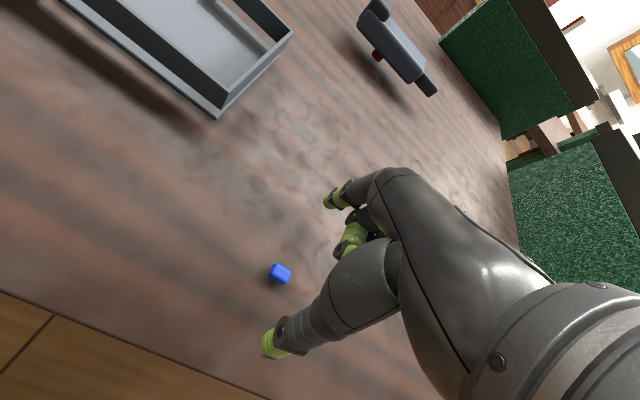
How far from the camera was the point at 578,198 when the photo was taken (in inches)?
21.74

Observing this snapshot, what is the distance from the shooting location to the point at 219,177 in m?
0.205

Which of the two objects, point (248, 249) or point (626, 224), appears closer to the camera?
point (248, 249)

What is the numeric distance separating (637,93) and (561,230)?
5.263m

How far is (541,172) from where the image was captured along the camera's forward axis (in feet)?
2.147

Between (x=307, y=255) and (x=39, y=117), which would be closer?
(x=39, y=117)

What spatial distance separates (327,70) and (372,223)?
0.262 metres

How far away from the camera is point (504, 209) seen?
568mm

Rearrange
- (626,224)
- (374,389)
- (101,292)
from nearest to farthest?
(101,292) < (374,389) < (626,224)

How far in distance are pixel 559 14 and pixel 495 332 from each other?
534.2cm

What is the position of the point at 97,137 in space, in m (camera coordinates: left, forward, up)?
(0.144, 0.165, 0.040)

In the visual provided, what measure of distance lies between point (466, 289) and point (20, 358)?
3.054ft

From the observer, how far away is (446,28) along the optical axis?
9.980ft

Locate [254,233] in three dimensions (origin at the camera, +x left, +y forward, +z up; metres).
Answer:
(0.053, 0.206, -0.027)

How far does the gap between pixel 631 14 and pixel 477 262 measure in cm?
561.0

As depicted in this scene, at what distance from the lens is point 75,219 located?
14.6cm

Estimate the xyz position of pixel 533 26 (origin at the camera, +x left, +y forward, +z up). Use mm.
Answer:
(-525, 628, 427)

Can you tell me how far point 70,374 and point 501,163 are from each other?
1.190 metres

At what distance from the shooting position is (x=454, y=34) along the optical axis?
2.265 feet

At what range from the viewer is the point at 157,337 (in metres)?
0.149

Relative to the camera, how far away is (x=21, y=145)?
0.469ft

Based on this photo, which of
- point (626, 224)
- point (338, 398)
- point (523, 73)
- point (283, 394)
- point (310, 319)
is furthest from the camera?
point (523, 73)
